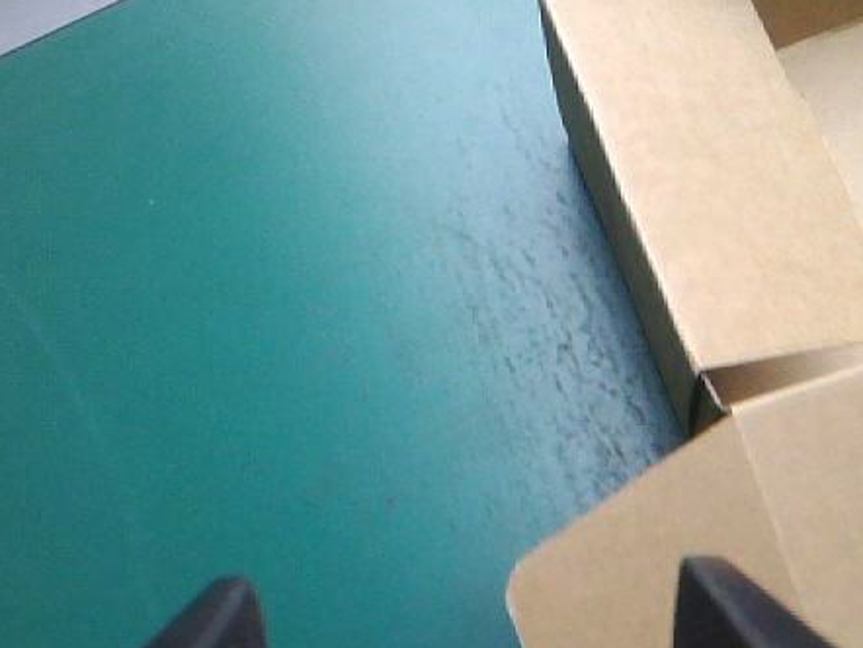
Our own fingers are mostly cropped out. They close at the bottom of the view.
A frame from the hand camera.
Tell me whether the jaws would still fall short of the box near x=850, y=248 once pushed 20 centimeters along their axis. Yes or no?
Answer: Yes.
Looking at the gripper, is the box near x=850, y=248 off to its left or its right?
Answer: right
